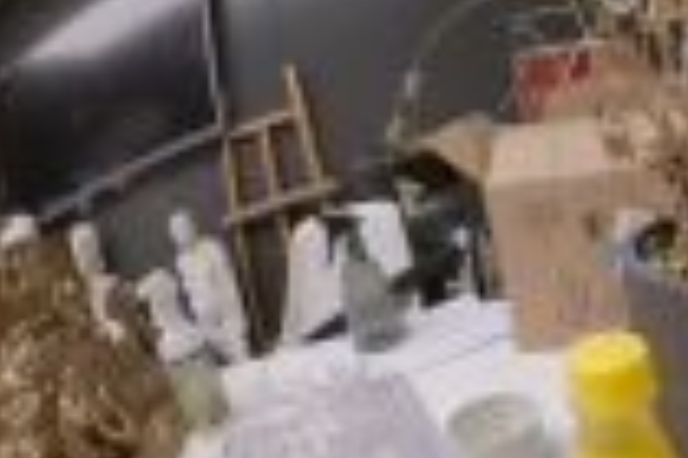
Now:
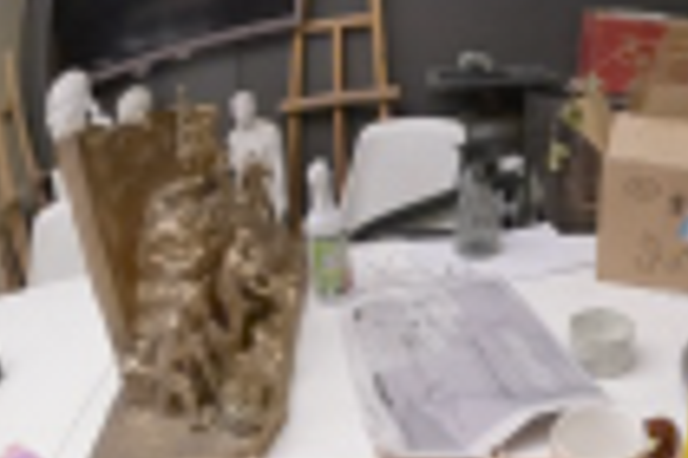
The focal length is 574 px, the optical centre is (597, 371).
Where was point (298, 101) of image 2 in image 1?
[238, 212]
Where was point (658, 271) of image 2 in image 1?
[591, 323]
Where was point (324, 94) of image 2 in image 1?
[263, 200]
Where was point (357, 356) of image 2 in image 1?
out of view
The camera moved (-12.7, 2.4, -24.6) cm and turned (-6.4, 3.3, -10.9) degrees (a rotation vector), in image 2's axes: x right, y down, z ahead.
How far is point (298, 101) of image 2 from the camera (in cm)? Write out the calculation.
Match in image 1: (238, 212)
Lens distortion: too large to triangulate
Depth ≈ 198.2 cm
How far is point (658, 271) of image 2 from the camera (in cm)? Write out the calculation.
Match in image 1: (591, 323)
Lens distortion: small
Corrected for the turn = (591, 323) rotated by (6.4, -3.3, 10.9) degrees = (573, 254)
Parallax in x = 573 - 658 = -85 px
Pixels from centre = 573 - 597 = -24 px
Depth = (focal length * move right - pixels from centre * move ahead) / parallax = (574 * (-12.7) - (-24) * (-24.6)) / (-85) = (-7289.8 - 590.4) / (-85) = -7880.2 / (-85) = 92.7 cm
